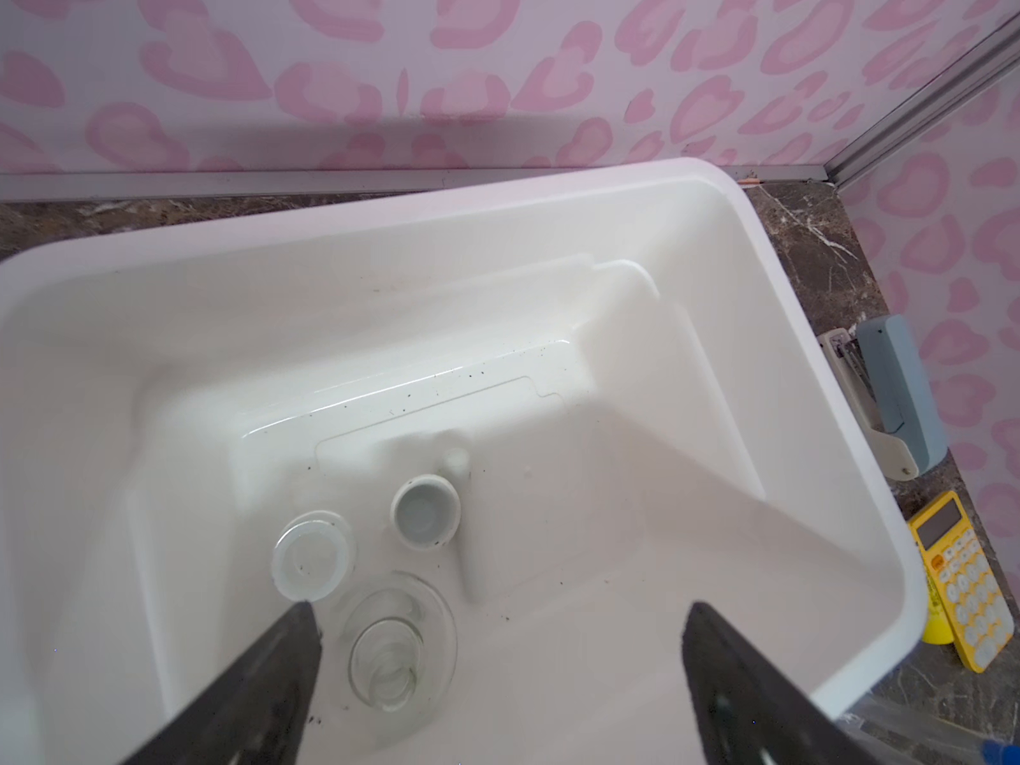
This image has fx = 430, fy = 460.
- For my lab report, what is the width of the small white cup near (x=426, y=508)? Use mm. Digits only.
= 44
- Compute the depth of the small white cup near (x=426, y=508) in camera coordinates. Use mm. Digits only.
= 274
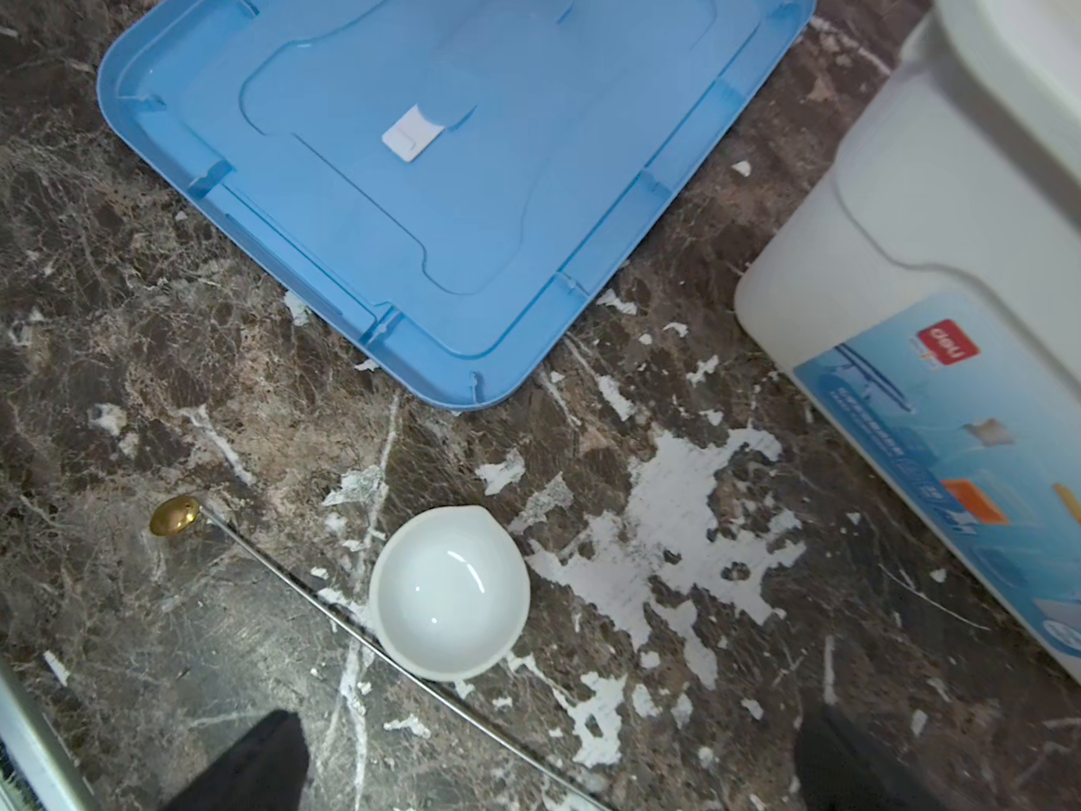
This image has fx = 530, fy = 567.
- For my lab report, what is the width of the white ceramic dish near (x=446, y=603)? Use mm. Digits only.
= 64
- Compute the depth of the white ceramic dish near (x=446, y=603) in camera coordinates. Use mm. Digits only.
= 223
